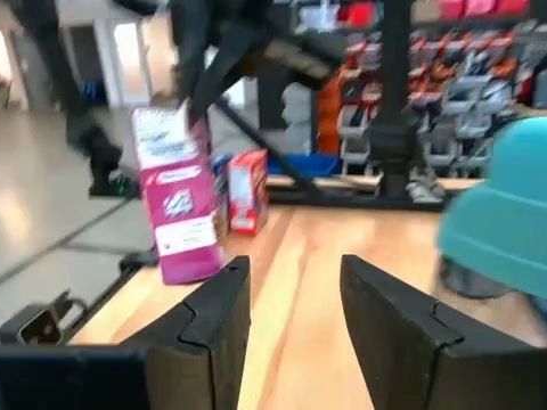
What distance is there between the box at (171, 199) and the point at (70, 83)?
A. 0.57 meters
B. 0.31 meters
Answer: A. 0.57 meters
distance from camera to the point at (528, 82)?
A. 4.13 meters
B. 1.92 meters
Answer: B. 1.92 meters
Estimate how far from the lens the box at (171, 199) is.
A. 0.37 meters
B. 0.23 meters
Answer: B. 0.23 meters
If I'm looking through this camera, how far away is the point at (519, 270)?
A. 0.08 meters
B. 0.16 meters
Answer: B. 0.16 meters
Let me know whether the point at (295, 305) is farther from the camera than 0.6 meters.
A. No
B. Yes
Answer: A. No
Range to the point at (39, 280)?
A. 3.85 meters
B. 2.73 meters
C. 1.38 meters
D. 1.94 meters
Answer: D. 1.94 meters
